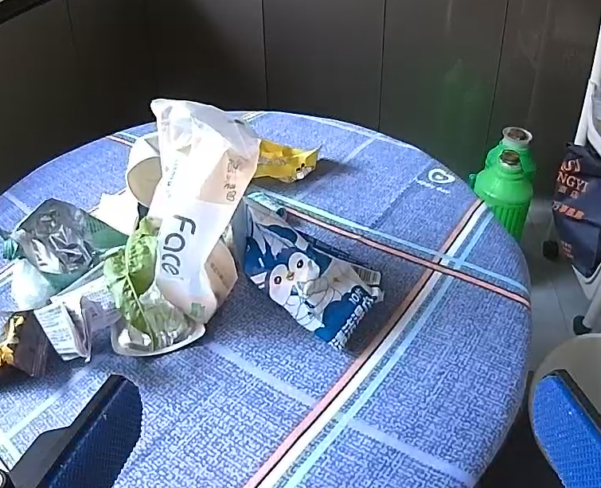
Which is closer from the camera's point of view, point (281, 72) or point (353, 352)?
point (353, 352)

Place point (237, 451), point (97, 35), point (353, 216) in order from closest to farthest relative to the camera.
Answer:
1. point (237, 451)
2. point (353, 216)
3. point (97, 35)

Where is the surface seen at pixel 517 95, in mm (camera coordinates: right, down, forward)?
(560, -393, 1147)

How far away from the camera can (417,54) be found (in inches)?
44.54

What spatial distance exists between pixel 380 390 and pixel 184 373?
0.427 feet

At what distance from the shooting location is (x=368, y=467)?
0.255 m

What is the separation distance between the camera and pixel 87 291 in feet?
1.034

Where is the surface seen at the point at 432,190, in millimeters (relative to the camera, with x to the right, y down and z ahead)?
(128, -52, 463)

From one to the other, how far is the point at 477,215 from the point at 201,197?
0.267 m

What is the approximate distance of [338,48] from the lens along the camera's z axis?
1.156m

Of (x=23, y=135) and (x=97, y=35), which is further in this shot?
(x=97, y=35)

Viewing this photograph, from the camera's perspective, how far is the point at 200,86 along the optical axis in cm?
126.1

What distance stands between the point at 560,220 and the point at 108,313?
3.207ft

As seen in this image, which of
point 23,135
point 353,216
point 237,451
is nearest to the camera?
point 237,451

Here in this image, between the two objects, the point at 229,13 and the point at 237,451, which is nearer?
the point at 237,451

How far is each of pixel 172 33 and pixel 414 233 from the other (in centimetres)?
103.6

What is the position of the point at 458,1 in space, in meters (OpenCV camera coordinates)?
(0.369, -0.586, 1.030)

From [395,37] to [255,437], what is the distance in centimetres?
107.6

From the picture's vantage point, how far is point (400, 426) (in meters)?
0.274

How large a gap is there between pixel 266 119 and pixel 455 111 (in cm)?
78.1

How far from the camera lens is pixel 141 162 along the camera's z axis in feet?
1.367

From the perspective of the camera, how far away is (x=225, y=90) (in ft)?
4.136

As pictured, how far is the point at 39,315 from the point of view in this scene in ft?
0.998
